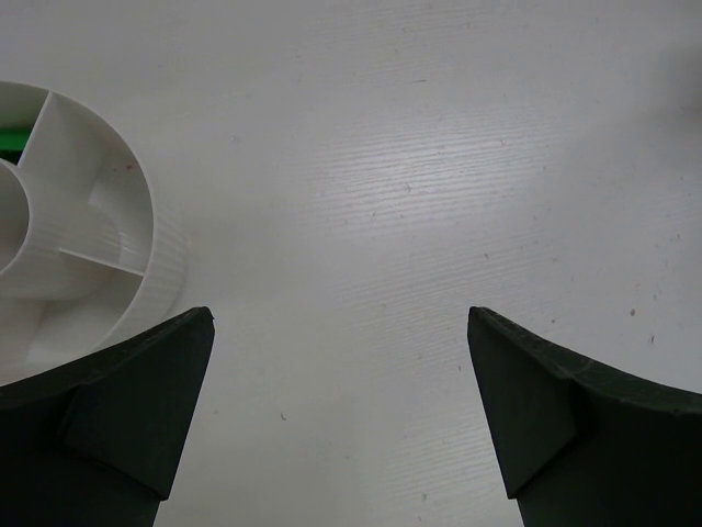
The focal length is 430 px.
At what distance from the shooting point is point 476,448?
315 millimetres

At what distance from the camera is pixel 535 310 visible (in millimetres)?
333

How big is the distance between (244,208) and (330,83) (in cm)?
11.7

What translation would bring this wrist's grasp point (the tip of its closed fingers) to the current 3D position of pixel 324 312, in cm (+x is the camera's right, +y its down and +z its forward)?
(-1.6, 1.5, 16.1)

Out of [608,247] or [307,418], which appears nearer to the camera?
[307,418]

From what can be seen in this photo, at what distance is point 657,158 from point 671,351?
0.533 ft

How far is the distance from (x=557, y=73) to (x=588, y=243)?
0.477 feet

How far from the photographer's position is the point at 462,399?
0.318m

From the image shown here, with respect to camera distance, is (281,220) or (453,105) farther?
(453,105)

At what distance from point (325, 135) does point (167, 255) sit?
0.498ft

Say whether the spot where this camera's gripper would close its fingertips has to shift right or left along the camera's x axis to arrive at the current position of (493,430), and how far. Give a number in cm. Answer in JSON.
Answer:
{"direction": "right", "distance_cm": 4.7}

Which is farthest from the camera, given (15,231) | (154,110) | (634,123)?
(634,123)

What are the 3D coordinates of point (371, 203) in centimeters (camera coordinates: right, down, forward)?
(1.3, -5.0, 32.3)

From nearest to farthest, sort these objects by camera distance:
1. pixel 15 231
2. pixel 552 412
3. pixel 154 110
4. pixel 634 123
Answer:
pixel 552 412 < pixel 15 231 < pixel 154 110 < pixel 634 123

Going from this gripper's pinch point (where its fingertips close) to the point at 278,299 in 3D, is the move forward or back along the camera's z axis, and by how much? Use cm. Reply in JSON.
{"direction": "forward", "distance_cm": 15.7}

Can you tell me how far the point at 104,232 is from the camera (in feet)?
0.836

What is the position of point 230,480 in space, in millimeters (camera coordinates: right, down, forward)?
(-84, 143, 290)

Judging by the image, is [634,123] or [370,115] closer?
[370,115]

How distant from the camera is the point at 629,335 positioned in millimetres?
342

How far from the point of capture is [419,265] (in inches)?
12.74

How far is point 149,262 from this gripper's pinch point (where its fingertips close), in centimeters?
11.3

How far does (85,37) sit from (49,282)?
0.665 feet

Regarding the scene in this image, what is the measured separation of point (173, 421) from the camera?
0.120 m

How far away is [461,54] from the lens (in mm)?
346

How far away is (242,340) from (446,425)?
0.525 ft

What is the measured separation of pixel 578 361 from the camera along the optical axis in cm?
9.3

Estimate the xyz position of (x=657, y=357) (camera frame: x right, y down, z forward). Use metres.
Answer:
(0.245, 0.071, 0.343)
